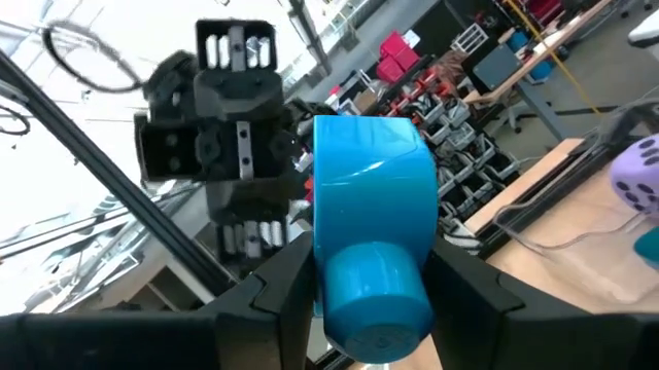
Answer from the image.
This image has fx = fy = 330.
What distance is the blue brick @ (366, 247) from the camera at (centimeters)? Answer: around 8.2 cm
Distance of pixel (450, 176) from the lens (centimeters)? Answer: around 224.1 cm
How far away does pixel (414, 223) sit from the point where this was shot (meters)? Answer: around 0.083 m
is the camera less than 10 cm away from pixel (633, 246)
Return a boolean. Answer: false
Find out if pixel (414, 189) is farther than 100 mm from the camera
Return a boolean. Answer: false
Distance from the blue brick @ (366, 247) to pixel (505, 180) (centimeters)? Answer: around 239.3 cm
